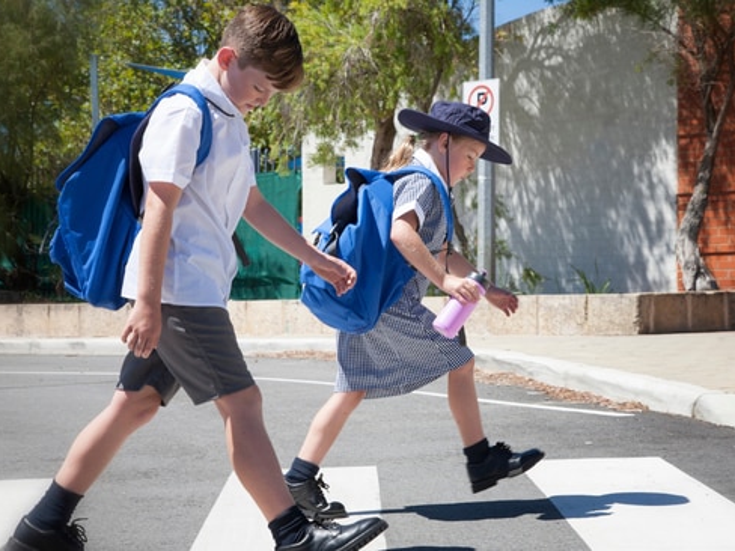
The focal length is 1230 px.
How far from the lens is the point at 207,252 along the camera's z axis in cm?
389

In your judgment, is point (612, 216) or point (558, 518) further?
point (612, 216)

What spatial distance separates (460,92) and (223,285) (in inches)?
603

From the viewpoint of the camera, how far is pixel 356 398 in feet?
16.9

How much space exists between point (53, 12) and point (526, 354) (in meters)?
14.1

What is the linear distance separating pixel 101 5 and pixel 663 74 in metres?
12.2

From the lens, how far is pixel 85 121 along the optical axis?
31.1m

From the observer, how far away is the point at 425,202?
16.7 feet

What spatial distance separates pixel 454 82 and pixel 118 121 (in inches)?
604

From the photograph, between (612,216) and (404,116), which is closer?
(404,116)

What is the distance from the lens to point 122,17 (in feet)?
112

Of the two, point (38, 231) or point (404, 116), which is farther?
point (38, 231)

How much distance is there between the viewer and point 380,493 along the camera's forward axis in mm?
5615

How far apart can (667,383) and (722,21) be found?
8520 mm

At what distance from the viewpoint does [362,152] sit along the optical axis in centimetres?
2222

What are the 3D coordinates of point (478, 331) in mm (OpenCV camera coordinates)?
(1338, 683, 14869)

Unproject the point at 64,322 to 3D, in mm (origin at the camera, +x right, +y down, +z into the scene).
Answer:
(-4565, 714, 18730)

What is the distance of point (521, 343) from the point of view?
42.5 feet

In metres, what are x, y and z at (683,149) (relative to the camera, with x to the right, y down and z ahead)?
(4.40, -1.75, 17.05)

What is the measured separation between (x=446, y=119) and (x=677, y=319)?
9.58m

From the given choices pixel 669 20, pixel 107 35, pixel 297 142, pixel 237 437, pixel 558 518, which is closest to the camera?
pixel 237 437

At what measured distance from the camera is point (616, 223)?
17731 millimetres

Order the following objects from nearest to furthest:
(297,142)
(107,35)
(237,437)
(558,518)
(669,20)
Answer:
1. (237,437)
2. (558,518)
3. (669,20)
4. (297,142)
5. (107,35)
